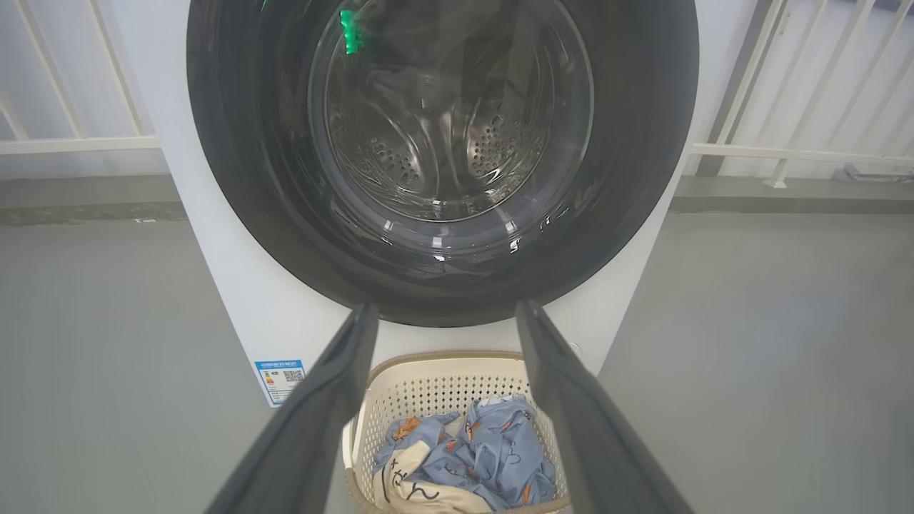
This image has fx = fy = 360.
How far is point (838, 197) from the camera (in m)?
1.302
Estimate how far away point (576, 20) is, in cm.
31.4
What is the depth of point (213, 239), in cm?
39.9
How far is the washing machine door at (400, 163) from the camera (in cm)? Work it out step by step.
True span ~ 46.6 cm
Edges: (208, 163), (675, 163)
Span in pixels = 675 - 208 = 467 px
Depth = focal length * true span / span in pixels = 360 * 46.6 / 467 = 35.9 cm
